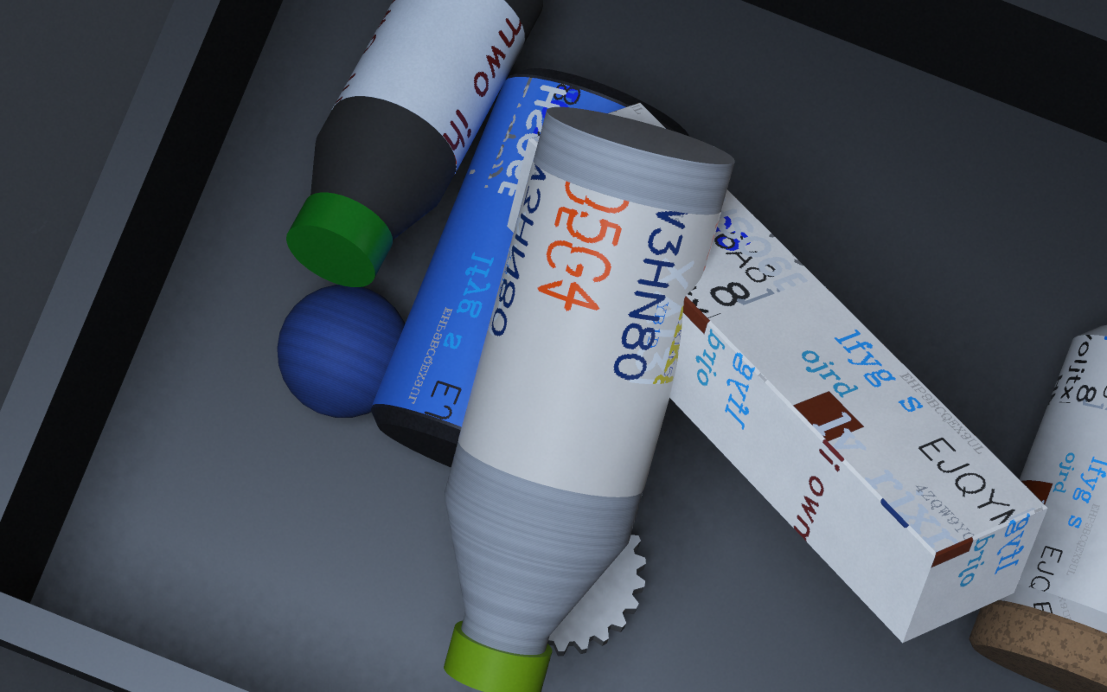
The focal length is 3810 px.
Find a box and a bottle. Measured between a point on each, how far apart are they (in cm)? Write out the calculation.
Box: at (841, 432), depth ≈ 106.5 cm
Bottle: at (404, 128), depth ≈ 116.7 cm
Difference in the image plane ≈ 15.5 cm
Depth difference = 116.7 - 106.5 = 10.2 cm
Distance = sqrt(difference in the image plane^2 + depth difference^2) = sqrt(15.5^2 + 10.2^2) = 18.6 cm
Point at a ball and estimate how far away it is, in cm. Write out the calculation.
Position in the image: (338, 349)
Edges: (311, 408), (358, 287)
Apparent size = sqrt((358 - 311)^2 + (408 - 287)^2) = 130 px
Real size ≈ 4.1 cm
Distance = focal length * real size / apparent size = 3810 * 4.1 / 130 = 120.2 cm
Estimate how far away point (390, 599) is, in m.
1.231
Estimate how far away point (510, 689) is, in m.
1.120
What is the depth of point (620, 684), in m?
1.228
